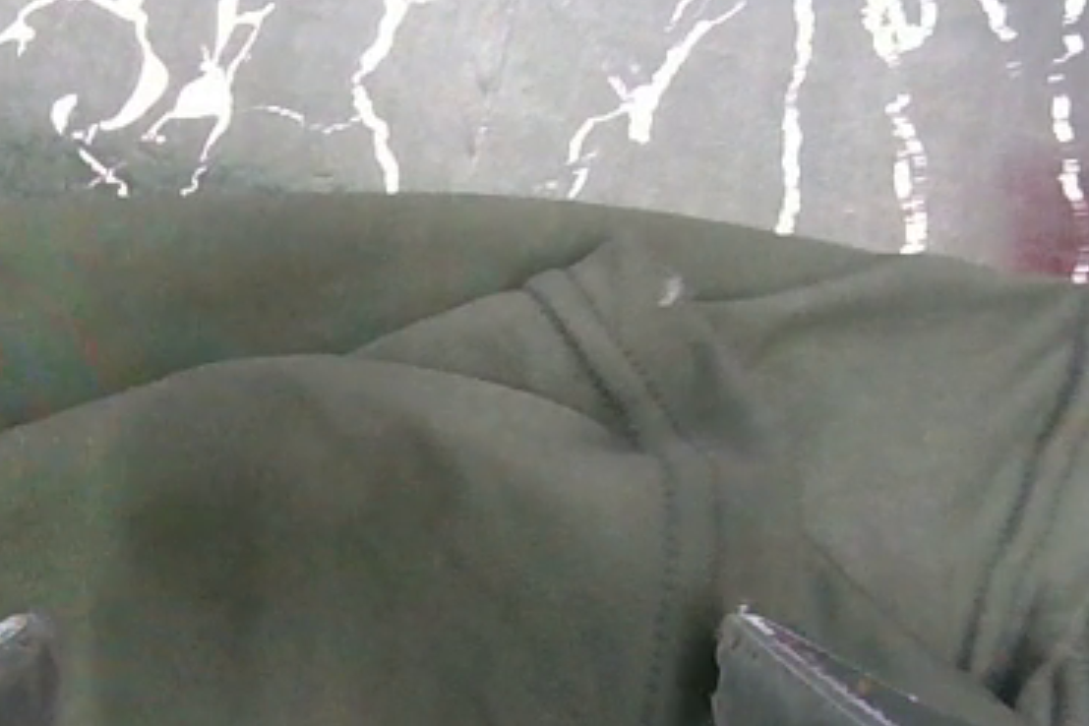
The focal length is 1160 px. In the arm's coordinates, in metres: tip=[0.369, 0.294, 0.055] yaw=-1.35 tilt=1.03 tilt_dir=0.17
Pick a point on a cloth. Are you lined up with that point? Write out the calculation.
Cloth: at (391, 500)
Where the gripper would land if lowered vertically: (367, 651)
Error right in the image ≈ 0.004 m
Error up in the image ≈ 0.023 m
Image right, in the arm's axes = (cos(yaw), sin(yaw)) = (cos(-1.35), sin(-1.35)) = (0.219, -0.976)
Image up, in the arm's axes = (-sin(yaw), cos(yaw)) = (0.976, 0.219)
Move = error right × image right + error up × image up = 0.004 × (0.219, -0.976) + 0.023 × (0.976, 0.219) = (0.023, 0.001) m
Target = tip + move = (0.369, 0.294) + (0.023, 0.001) = (0.392, 0.295) m
Length of the move = √(0.023² + 0.001²) = 0.023 m
Lined up (within 0.02 m)? 0.023 ≥ 0.02, so no
